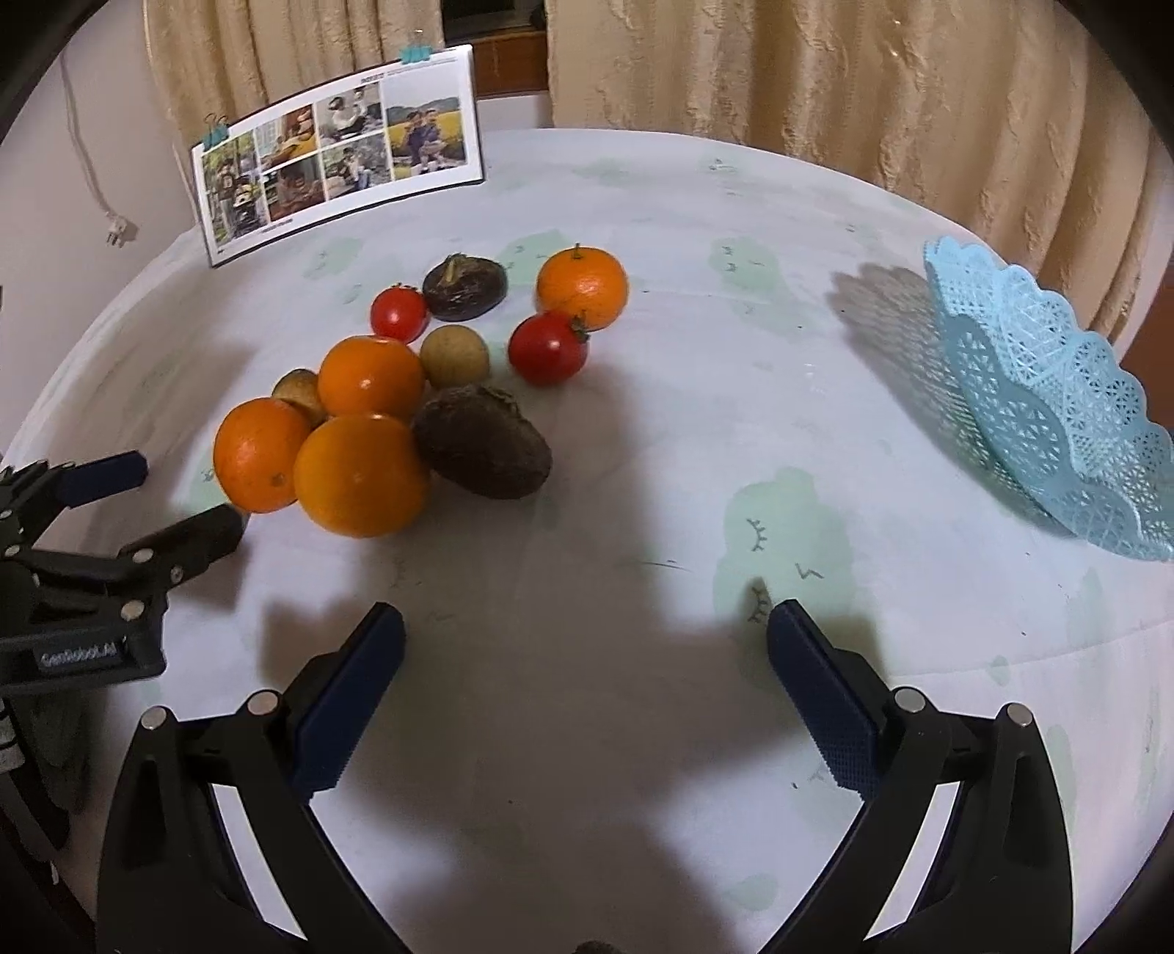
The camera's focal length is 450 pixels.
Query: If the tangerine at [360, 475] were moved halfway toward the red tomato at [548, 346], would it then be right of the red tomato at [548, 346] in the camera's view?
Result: no
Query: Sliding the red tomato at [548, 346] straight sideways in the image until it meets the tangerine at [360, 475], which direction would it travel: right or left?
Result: left
